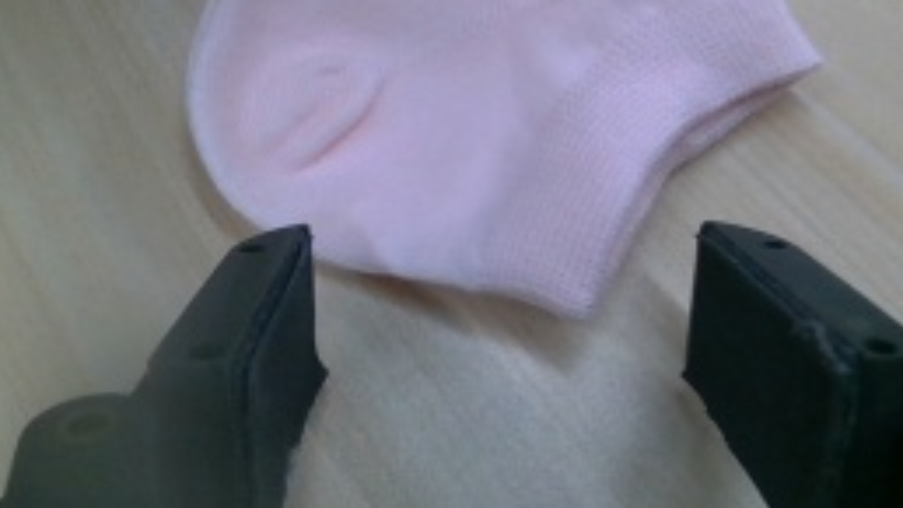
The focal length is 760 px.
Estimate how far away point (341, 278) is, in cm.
11.8
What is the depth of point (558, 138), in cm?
12.1
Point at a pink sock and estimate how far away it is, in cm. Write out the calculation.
Location: (495, 29)
Opposite edges: (194, 64), (813, 64)
Size in the image = 813 - 194 = 619 px
Actual size ≈ 10.7 cm
Depth = focal length · actual size / size in the image = 760 · 10.7 / 619 = 13.1 cm
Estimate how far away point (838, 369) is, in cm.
6.3
